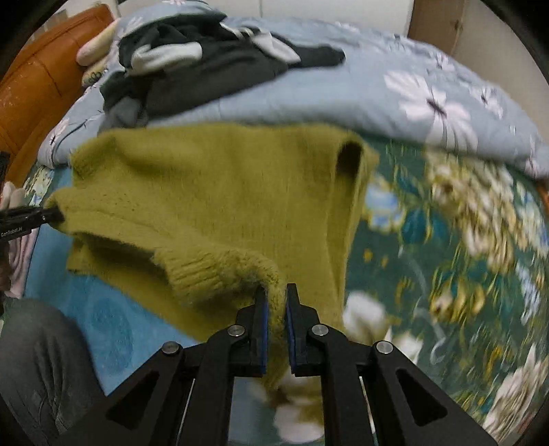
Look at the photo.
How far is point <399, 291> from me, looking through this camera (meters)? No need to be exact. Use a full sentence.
Point <399, 291> sits 0.18 m from the camera.
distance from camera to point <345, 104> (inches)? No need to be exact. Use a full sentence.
Point <345, 104> lies at roughly 10 in from the camera.
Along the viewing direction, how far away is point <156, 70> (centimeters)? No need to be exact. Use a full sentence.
Point <156, 70> has a depth from the camera of 21 cm.
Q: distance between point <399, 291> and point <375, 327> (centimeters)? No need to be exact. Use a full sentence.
The distance from point <399, 291> to point <375, 327> is 4 cm.
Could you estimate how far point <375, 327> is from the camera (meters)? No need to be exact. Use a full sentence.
From the viewpoint of this photo, point <375, 327> is 0.16 m away.
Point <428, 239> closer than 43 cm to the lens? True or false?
true
